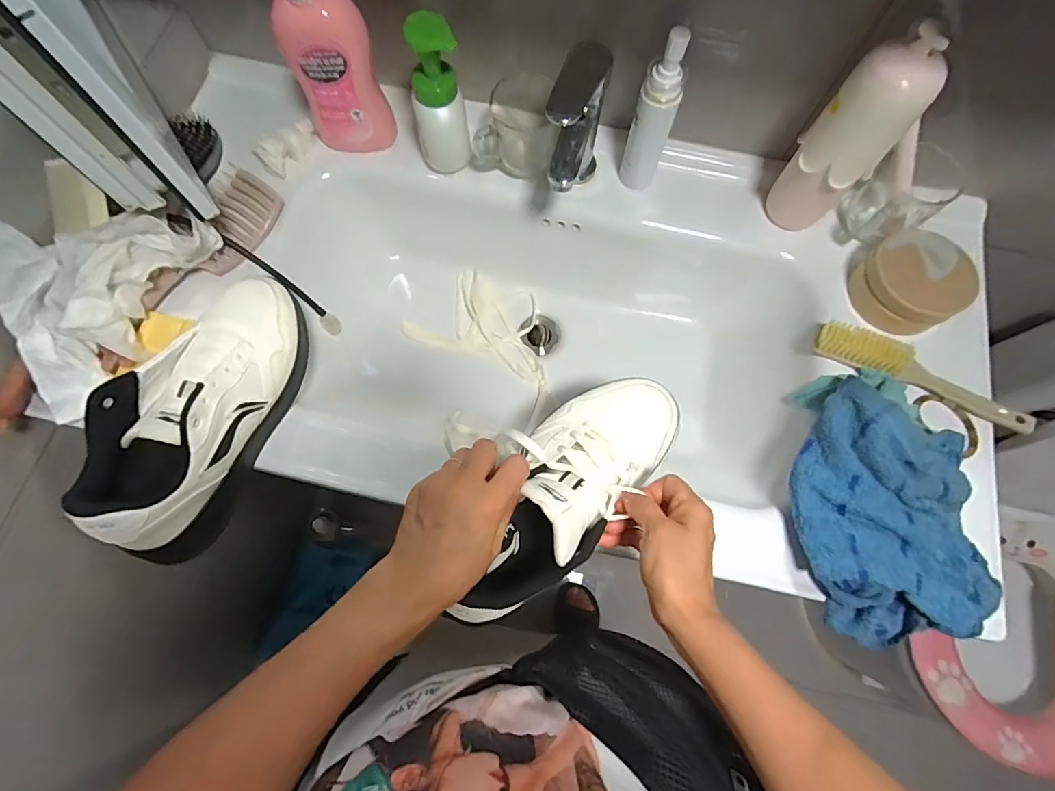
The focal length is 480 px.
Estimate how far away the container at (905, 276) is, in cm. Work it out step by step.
Edges: (855, 310), (967, 254)
Actual span across the line of sight ~ 13.7 cm
Apparent span = sqrt((967 - 855)**2 + (310 - 254)**2) = 125 px
Distance from the camera = focal length * actual span / apparent span = 480 * 13.7 / 125 = 52.6 cm
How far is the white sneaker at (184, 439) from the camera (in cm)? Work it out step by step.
Edges: (257, 279), (110, 546)
Actual span across the line of sight ~ 28.0 cm
Apparent span = sqrt((257 - 110)**2 + (546 - 279)**2) = 305 px
Distance from the camera = focal length * actual span / apparent span = 480 * 28.0 / 305 = 44.1 cm
